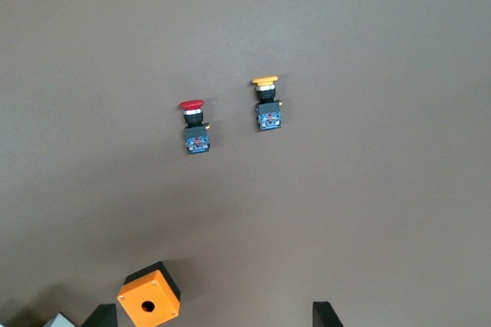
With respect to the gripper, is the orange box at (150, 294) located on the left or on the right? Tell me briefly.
Left, as far as I can tell.

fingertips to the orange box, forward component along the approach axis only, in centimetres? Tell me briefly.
Roughly 35 centimeters ahead of the tips.

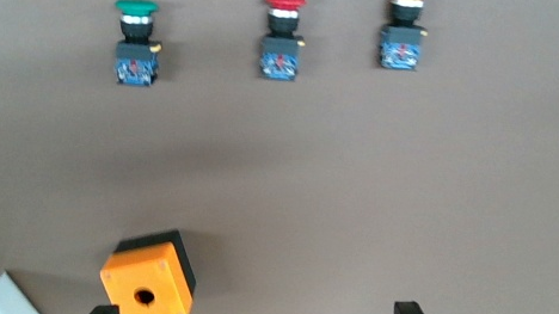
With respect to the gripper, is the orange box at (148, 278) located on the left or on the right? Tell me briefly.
Left, as far as I can tell.

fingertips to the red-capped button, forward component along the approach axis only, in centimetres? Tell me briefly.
Roughly 28 centimeters ahead of the tips.

